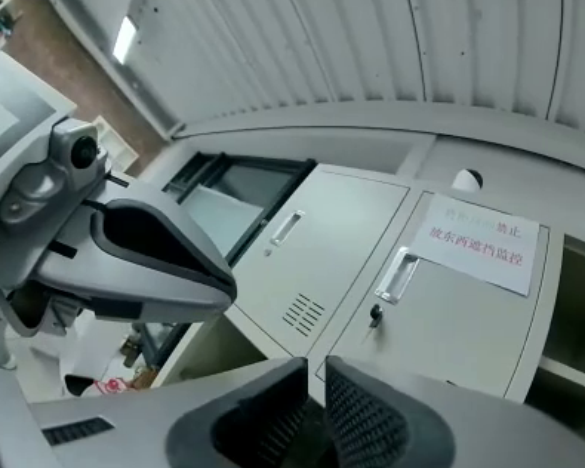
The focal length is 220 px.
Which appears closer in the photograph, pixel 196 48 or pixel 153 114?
pixel 196 48

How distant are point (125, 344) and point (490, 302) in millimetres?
2201

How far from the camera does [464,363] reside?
23.5 cm

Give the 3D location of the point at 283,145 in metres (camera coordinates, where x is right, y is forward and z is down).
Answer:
(-0.097, 2.198, -0.887)

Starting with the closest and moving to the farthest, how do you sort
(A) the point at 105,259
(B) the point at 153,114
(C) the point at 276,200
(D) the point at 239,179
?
(A) the point at 105,259, (C) the point at 276,200, (D) the point at 239,179, (B) the point at 153,114

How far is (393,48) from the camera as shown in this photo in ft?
3.526

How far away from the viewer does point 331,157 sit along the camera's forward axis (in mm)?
1887

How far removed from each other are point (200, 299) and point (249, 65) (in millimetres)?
2522

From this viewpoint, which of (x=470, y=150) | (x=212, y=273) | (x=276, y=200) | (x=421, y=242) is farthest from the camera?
(x=276, y=200)

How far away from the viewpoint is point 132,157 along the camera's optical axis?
157.45 inches

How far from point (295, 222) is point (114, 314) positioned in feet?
1.568

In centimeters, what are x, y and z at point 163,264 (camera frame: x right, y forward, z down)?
(-6.9, 11.2, 1.5)

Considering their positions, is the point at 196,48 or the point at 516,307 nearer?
the point at 516,307

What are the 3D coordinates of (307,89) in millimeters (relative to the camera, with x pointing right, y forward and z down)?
(110, 1802, -1274)

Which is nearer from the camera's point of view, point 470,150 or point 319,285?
point 319,285

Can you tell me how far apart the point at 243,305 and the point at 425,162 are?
119.0 cm

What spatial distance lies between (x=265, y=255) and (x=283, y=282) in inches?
3.81

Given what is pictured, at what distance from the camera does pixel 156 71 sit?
3064 mm

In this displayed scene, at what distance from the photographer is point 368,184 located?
0.519 meters

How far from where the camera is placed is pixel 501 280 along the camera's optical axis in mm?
266

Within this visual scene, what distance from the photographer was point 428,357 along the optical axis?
264 millimetres

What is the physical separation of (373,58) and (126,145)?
4.682 m

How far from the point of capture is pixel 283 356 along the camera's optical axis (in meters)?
0.368
